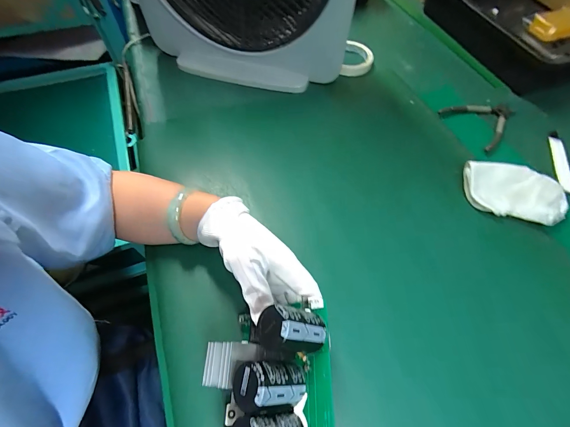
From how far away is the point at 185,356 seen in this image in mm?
311

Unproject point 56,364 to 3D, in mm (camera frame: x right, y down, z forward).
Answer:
(-204, 135, 254)

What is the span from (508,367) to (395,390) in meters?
0.123

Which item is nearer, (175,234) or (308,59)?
(175,234)

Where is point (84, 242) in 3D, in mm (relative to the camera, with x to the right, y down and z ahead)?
(-204, 30, 290)

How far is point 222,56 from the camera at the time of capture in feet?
1.719

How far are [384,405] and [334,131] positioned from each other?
0.381 meters

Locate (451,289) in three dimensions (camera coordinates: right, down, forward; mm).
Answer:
(214, 97, 366)

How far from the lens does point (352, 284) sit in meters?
0.366

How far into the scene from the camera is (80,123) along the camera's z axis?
0.704 m

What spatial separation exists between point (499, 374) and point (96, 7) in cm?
93.5

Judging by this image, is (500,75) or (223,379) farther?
(500,75)

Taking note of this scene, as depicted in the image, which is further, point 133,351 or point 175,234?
point 133,351

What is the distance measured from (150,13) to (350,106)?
390 mm

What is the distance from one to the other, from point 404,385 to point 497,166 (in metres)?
0.340

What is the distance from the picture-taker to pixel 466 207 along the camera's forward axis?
413mm

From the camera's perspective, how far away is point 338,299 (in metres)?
0.358

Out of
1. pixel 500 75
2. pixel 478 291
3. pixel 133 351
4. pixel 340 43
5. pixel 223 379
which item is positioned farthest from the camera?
pixel 500 75

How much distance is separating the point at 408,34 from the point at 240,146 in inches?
18.56

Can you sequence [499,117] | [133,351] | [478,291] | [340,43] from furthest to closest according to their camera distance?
1. [499,117]
2. [340,43]
3. [133,351]
4. [478,291]

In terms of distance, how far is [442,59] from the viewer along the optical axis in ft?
1.974

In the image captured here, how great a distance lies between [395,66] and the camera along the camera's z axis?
1.910 feet

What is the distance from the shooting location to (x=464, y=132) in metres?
0.484
